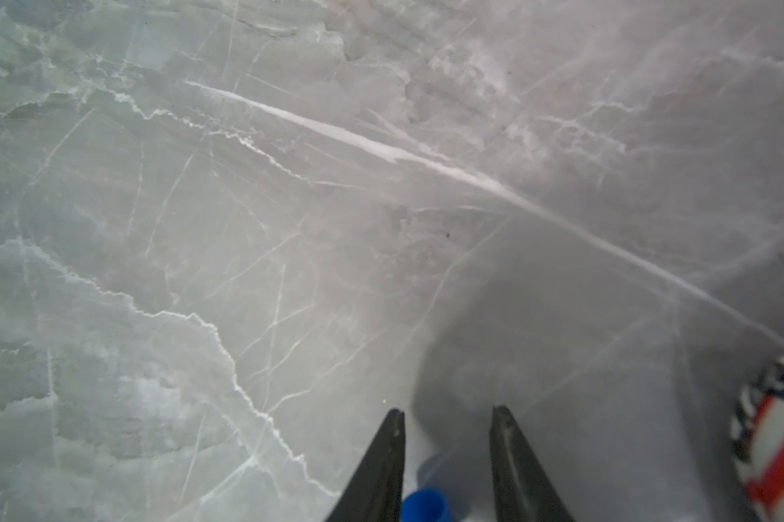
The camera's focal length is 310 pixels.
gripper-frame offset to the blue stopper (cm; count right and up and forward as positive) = -0.5, -2.1, -1.1
